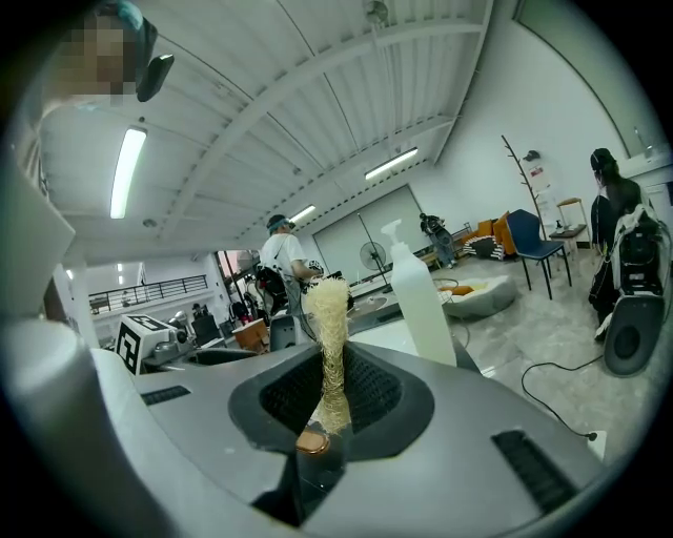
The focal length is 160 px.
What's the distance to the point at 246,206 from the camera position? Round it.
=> 115 in
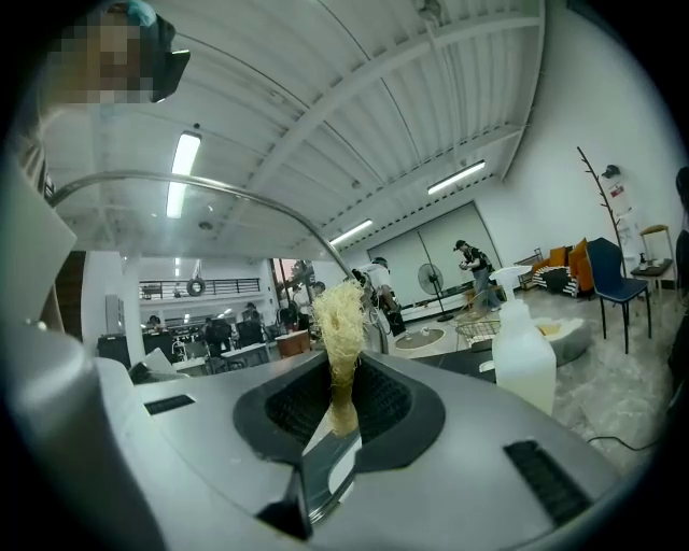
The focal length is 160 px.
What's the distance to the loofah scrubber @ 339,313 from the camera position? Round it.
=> 4 in
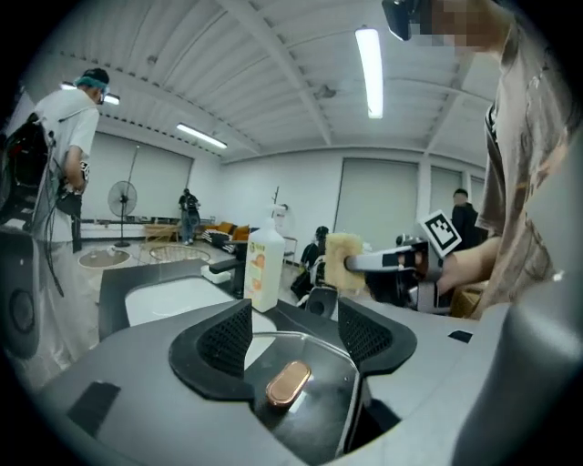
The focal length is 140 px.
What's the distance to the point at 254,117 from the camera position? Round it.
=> 89 in
